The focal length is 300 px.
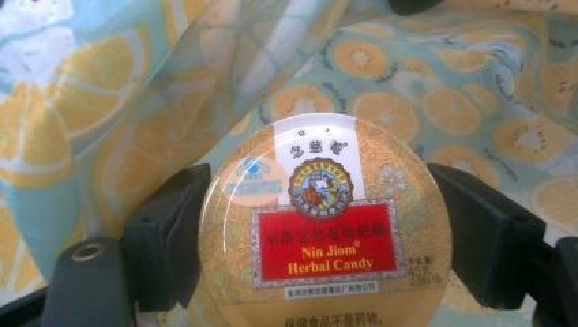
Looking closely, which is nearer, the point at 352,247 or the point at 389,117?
the point at 352,247

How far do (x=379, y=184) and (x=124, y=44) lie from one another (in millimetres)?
65

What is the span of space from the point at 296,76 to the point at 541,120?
189mm

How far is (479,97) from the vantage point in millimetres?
236

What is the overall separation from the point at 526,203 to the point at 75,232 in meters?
0.240

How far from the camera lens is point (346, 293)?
6.6 cm

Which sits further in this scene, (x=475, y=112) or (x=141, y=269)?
(x=475, y=112)

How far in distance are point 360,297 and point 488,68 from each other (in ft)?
0.825

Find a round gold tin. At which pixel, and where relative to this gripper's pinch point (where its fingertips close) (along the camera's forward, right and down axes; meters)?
(321,230), offset (-0.044, -0.002, 0.008)

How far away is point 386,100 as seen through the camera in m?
0.231

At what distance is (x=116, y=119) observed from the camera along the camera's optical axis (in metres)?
0.066

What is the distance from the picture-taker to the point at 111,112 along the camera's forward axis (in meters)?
0.064

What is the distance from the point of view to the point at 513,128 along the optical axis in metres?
0.225

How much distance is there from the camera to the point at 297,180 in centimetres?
7.3

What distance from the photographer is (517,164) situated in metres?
0.210

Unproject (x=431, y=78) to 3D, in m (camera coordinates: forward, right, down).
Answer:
(0.243, 0.118, -0.071)

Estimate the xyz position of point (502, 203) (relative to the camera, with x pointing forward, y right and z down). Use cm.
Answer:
(7.0, 5.0, 0.9)
